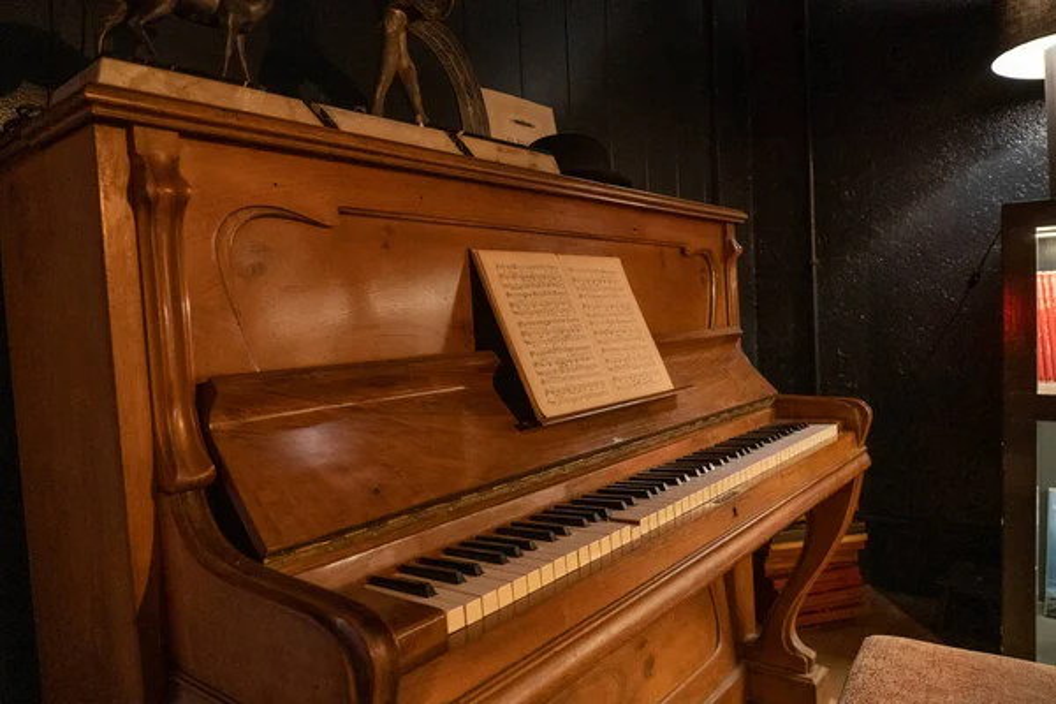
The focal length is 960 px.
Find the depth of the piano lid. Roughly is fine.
roughly 1.5 m
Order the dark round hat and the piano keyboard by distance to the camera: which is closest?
the piano keyboard
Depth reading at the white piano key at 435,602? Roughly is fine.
roughly 1.2 m
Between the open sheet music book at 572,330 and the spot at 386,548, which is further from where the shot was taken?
the open sheet music book at 572,330
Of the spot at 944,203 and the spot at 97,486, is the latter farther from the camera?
no
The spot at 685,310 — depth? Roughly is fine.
roughly 2.3 m
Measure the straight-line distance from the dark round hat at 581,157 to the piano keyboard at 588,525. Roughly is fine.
roughly 1.0 m
